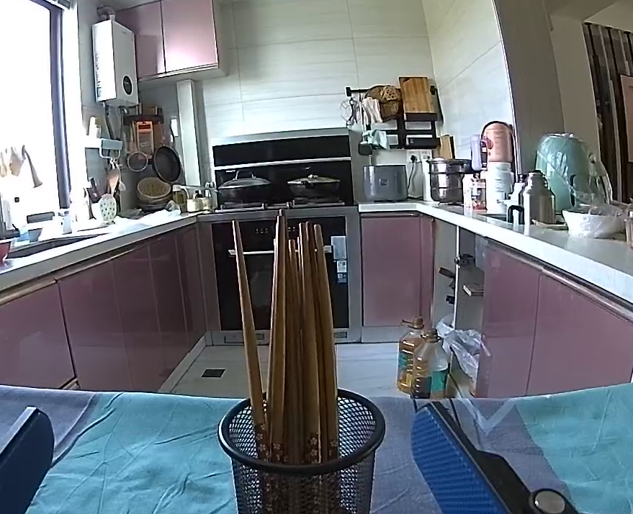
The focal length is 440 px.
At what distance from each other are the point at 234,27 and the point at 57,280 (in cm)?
244.3

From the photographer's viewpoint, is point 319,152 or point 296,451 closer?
point 296,451

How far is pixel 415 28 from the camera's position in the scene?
282.4cm

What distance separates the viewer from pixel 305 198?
261.8 cm

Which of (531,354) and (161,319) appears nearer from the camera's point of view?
(531,354)

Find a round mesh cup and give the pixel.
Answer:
(302, 500)

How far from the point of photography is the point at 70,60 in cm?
213.6

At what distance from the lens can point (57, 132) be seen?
2.169 m

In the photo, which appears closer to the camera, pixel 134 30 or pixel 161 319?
pixel 161 319

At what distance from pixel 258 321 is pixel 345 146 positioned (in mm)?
1255

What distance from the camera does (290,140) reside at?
2.841m

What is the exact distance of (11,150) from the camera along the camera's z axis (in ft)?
4.393

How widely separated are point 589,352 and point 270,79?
2.711 metres

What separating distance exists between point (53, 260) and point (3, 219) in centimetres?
64.0

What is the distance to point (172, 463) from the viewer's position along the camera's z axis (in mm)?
333

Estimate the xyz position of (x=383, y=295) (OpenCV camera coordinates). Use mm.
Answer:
(391, 218, 2548)

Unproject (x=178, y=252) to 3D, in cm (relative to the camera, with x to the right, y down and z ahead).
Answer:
(-72.6, -2.9, 225.7)

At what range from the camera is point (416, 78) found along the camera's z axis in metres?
2.854
